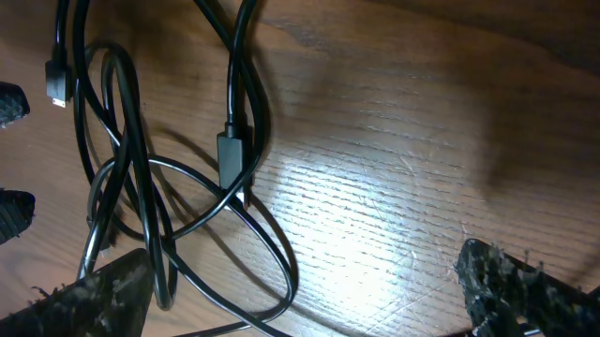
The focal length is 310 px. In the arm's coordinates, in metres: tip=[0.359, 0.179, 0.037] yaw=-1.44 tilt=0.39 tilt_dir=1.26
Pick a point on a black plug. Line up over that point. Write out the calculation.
Black plug: at (59, 79)
Where the gripper would land: (333, 220)
Offset right in the picture ≈ -0.149 m
Offset up in the picture ≈ 0.061 m
Picture right, in the arm's axes = (cos(yaw), sin(yaw)) = (cos(-1.44), sin(-1.44)) = (0.130, -0.991)
Picture up, in the arm's axes = (-sin(yaw), cos(yaw)) = (0.991, 0.130)
Move = offset right × picture right + offset up × picture up = -0.149 × (0.130, -0.991) + 0.061 × (0.991, 0.130) = (0.041, 0.156) m
New position = tip + move = (0.359, 0.179) + (0.041, 0.156) = (0.400, 0.335) m
Length of the move = √(0.041² + 0.156²) = 0.161 m
Already lined up (within 0.02 m)? 0.161 ≥ 0.02, so no
